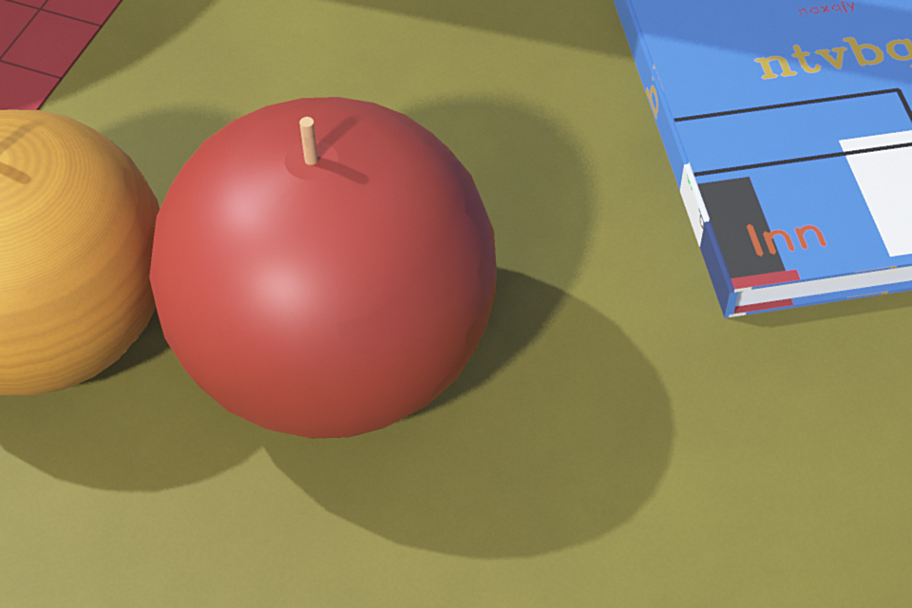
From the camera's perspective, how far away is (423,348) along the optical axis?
0.287m

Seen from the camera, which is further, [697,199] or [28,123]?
[697,199]

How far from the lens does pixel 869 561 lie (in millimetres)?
305

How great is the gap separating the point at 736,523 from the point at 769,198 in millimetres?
80

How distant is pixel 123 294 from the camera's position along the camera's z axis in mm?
305

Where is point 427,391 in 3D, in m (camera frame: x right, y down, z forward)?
(-0.005, 0.017, 0.298)

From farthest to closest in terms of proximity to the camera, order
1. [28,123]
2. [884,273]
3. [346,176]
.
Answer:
[884,273] → [28,123] → [346,176]

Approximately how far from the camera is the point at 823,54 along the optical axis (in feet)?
1.237

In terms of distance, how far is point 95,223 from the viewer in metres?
0.299

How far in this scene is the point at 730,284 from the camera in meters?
0.336

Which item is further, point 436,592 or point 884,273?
point 884,273

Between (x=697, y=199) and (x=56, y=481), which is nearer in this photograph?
(x=56, y=481)

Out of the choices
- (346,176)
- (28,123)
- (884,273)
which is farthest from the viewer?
(884,273)

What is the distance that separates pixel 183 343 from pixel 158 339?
50 millimetres

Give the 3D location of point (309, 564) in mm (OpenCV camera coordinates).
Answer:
(-29, 52, 306)

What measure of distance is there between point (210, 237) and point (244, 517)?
0.209 feet

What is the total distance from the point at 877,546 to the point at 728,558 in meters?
0.030

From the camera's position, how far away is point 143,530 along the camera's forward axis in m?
0.311

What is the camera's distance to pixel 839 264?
33.7 cm

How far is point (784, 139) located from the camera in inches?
14.18

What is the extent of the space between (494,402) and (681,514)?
4.7 centimetres

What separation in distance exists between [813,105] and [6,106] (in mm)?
199

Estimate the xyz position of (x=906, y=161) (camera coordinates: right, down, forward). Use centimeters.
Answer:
(10.5, -3.3, 35.6)
